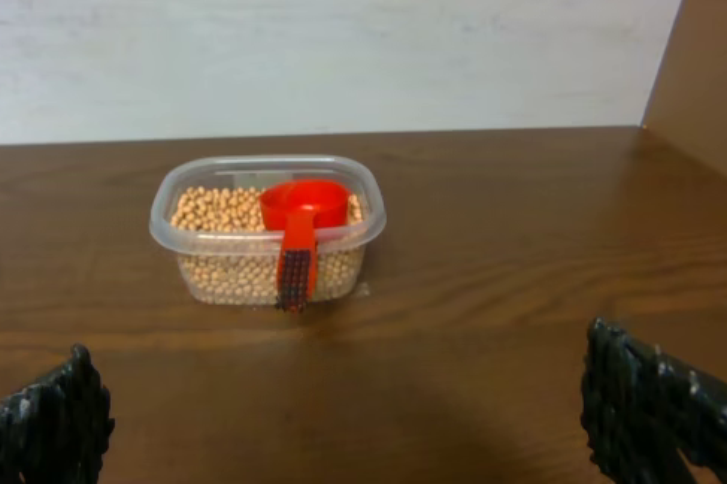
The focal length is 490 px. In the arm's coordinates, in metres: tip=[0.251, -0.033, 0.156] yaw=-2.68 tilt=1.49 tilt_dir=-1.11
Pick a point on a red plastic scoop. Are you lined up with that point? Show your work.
Red plastic scoop: pixel (300, 194)
Where the gripper would land if lowered vertically: below the image
Gap right in the image: about -0.019 m
Gap up in the image: about 0.263 m
Image right, in the arm's axes = (cos(yaw), sin(yaw)) = (cos(-2.68), sin(-2.68)) = (-0.895, -0.445)
Image up, in the arm's axes = (-sin(yaw), cos(yaw)) = (0.445, -0.895)
Move = gap right * image right + gap up * image up = -0.019 * (-0.895, -0.445) + 0.263 * (0.445, -0.895) = (0.134, -0.227) m
New position = tip + move = (0.251, -0.033) + (0.134, -0.227) = (0.385, -0.260) m
Distance to move = sqrt(0.134^2 + (-0.227)^2) = 0.264 m
Lined up (within 0.02 m)? 0.264 >= 0.02, so no
